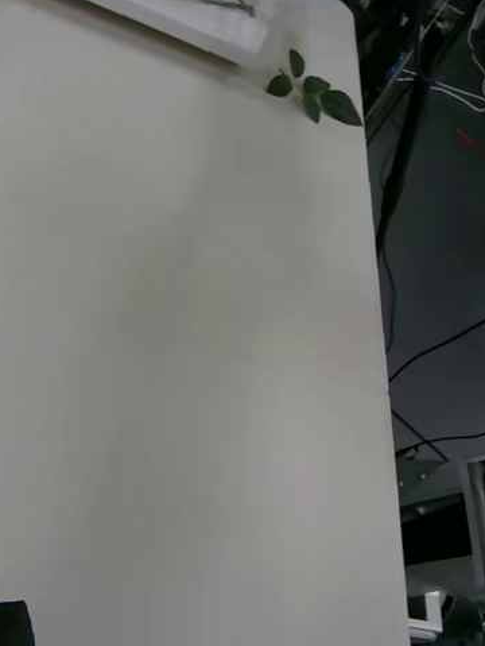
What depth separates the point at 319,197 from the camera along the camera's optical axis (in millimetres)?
655

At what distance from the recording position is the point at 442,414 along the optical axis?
5.194 feet

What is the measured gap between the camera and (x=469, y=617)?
85.0 centimetres

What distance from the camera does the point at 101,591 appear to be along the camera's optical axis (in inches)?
13.00

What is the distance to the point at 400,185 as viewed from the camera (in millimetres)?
1448

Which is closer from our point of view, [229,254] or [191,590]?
[191,590]

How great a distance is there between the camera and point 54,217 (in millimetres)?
492

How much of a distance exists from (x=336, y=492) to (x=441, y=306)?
5.210 ft

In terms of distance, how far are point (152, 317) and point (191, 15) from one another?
547mm

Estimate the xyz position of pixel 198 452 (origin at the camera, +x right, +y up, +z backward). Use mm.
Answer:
(-34, -101, -407)

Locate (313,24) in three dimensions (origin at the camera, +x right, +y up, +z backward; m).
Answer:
(0.123, 0.515, -0.935)

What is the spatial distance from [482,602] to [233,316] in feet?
1.540

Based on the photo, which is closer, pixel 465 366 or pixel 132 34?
pixel 132 34

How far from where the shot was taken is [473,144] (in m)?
2.698

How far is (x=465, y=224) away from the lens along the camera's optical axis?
2.242 m

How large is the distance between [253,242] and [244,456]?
0.243 metres

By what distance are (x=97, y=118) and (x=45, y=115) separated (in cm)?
5.4

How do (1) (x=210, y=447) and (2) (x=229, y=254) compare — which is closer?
(1) (x=210, y=447)

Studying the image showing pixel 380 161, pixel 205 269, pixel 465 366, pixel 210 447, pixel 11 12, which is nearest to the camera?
pixel 210 447

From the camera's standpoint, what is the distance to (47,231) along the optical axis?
18.92 inches

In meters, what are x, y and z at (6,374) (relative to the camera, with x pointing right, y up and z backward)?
(-0.172, -0.038, -0.392)

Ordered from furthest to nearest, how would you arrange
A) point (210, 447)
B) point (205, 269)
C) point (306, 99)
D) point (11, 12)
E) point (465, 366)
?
point (465, 366)
point (306, 99)
point (11, 12)
point (205, 269)
point (210, 447)

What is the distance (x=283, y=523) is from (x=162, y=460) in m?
0.105
